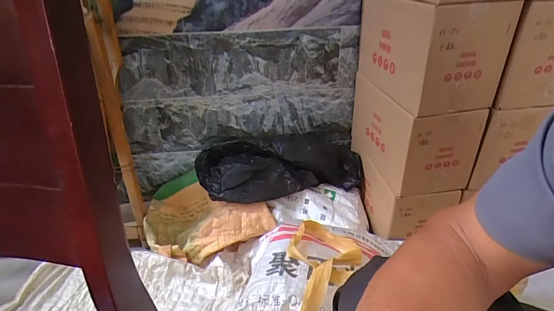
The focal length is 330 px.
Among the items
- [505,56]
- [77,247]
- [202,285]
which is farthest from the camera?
[202,285]

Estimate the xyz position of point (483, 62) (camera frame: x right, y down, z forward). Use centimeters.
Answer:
(48.2, -21.7, 76.2)

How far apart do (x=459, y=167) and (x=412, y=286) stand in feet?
2.43

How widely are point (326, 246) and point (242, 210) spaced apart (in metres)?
0.35

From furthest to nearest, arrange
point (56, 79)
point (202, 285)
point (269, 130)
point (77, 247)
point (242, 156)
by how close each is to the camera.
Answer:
point (269, 130), point (242, 156), point (202, 285), point (77, 247), point (56, 79)

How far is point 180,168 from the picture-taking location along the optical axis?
1.17 m

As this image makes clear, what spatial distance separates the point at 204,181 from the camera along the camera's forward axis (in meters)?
1.00

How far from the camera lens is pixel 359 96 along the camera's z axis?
3.788 ft

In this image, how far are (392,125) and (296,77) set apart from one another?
36.3 cm

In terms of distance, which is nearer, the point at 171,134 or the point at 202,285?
the point at 202,285

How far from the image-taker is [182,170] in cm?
117.4

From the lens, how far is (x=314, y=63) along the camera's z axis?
44.06 inches

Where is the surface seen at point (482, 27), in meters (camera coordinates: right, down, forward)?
(0.455, -0.284, 0.725)

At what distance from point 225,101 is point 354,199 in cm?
54.4

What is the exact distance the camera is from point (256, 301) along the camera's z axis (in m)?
0.59

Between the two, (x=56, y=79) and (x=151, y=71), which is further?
(x=151, y=71)

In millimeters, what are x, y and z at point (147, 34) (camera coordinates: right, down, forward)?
(-341, -318, 863)

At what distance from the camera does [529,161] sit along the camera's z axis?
10.24 inches

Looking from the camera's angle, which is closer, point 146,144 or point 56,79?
point 56,79

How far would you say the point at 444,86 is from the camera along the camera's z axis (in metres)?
0.77

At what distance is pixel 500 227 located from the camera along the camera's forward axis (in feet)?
0.91

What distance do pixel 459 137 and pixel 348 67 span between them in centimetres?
49.1

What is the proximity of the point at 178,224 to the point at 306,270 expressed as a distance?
1.832ft
